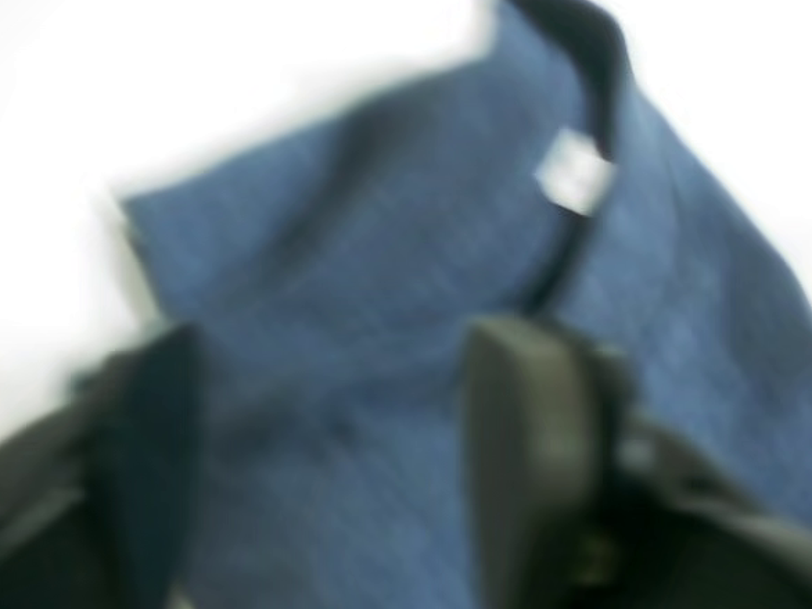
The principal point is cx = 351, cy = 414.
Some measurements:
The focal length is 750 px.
What are the coordinates, in mm, of the white tag in a camera-centered frame with axes x right, y down, z forward?
Answer: (61, -67, 208)
